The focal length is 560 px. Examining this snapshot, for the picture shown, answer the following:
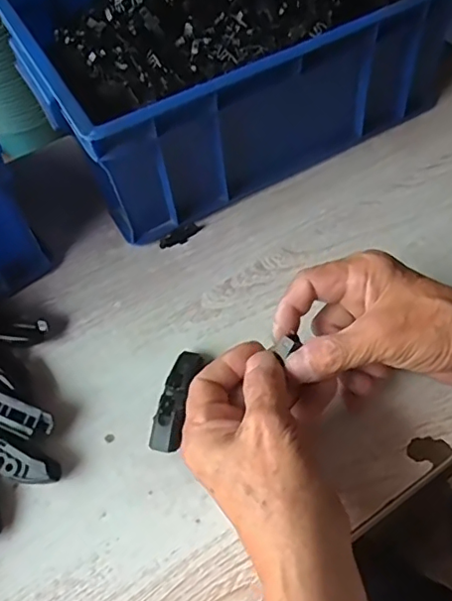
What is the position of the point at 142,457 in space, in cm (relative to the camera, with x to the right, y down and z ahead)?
(-5.5, 10.4, 37.5)

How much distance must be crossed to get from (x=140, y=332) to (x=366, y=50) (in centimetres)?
28.9

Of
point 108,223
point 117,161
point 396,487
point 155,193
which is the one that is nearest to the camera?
point 396,487

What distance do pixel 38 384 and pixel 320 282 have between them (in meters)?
0.219

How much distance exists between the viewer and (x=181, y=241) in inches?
18.79

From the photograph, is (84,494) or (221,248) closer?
(84,494)

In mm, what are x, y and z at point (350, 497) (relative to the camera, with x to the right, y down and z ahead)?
(76, 120, 341)

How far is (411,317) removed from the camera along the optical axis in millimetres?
317

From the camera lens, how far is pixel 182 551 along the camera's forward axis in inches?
13.38

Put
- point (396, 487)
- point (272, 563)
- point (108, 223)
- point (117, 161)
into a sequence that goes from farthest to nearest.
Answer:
1. point (108, 223)
2. point (117, 161)
3. point (396, 487)
4. point (272, 563)

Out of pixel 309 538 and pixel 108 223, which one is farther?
pixel 108 223

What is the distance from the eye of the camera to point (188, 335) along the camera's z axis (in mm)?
424

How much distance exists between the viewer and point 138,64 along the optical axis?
1.441ft

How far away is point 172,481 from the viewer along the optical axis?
0.363 metres

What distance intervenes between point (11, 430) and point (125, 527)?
0.100 meters

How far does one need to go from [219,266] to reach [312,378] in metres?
0.159

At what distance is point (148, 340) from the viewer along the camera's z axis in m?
0.426

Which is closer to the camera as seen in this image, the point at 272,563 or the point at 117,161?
the point at 272,563

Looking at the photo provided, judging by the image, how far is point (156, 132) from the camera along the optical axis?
391 mm

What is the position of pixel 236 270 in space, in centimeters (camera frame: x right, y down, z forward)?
(0.9, -2.5, 45.5)

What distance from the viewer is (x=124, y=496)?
362 mm

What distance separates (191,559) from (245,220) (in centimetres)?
27.1

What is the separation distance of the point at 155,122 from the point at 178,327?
5.98 inches
